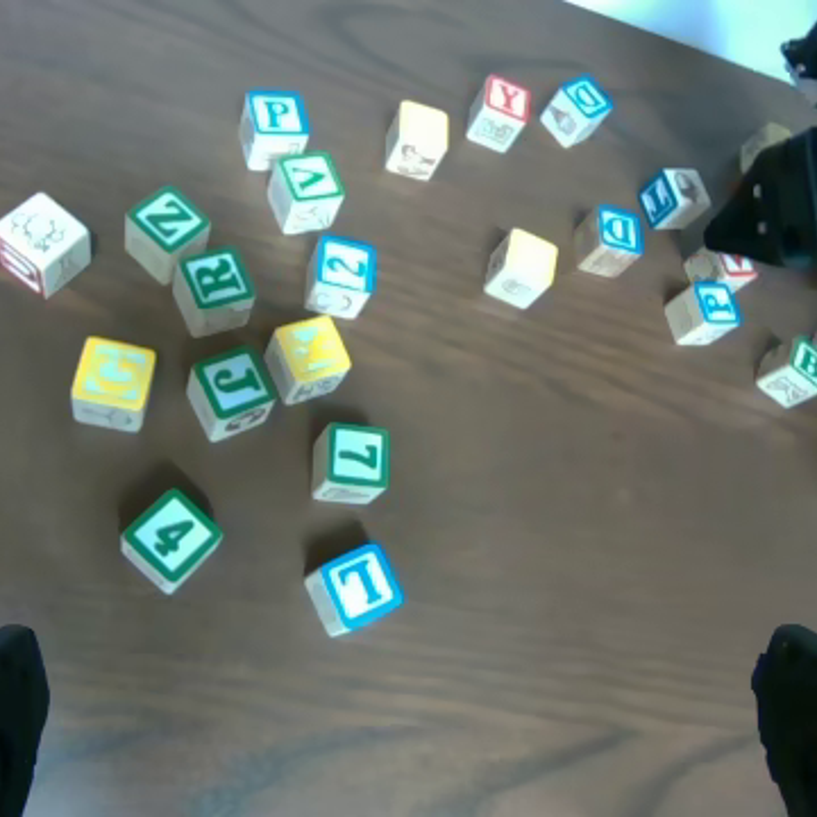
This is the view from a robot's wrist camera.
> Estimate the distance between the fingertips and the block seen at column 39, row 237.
30.9 centimetres.
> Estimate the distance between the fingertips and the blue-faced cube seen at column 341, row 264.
30.8 centimetres.
